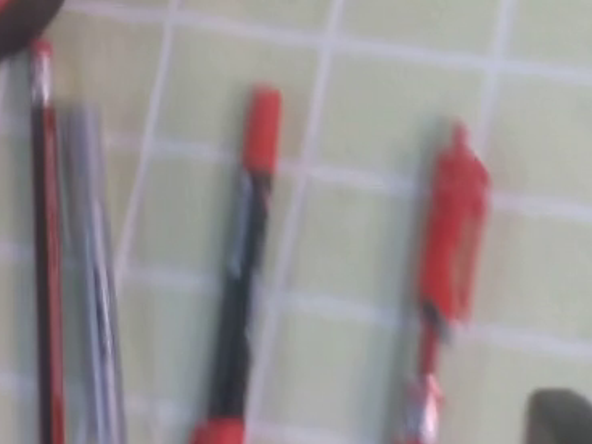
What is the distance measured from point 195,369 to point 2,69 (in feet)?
0.363

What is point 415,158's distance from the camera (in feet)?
0.947

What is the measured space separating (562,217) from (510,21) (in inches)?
2.35

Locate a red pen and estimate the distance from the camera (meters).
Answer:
(439,296), 0.276 meters

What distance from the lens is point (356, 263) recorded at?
28.5 cm

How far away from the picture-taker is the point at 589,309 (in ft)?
0.917

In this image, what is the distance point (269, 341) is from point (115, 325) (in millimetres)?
46

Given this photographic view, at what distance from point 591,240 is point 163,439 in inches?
5.35

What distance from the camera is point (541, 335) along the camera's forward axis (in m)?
0.279

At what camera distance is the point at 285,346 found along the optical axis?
0.928ft

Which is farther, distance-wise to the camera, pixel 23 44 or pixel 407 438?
pixel 23 44

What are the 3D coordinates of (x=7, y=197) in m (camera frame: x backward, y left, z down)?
(-0.294, 0.088, -0.008)

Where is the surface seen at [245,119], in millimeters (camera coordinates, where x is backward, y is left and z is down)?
(-293, 15, -31)

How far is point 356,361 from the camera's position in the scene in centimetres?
28.1

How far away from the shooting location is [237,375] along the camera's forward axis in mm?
276

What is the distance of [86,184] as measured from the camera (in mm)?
288
